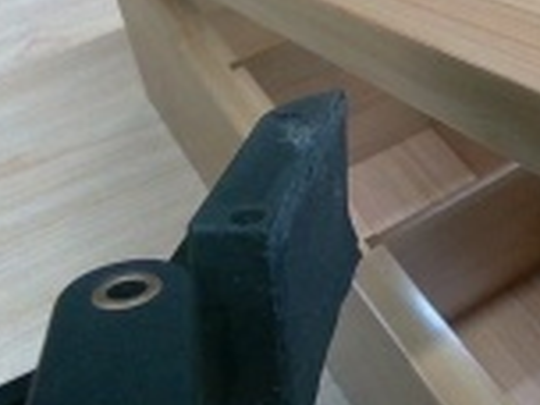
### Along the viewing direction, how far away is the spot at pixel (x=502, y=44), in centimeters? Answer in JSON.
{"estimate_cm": 8.8}

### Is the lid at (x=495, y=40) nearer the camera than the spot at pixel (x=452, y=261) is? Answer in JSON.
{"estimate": true}

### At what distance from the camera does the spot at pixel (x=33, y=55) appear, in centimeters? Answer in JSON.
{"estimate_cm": 34.0}

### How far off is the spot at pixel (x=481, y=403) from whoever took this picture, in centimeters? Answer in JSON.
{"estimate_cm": 15.2}

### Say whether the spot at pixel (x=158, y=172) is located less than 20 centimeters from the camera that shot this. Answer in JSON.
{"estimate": false}

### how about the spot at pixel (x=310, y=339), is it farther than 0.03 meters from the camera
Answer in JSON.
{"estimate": true}

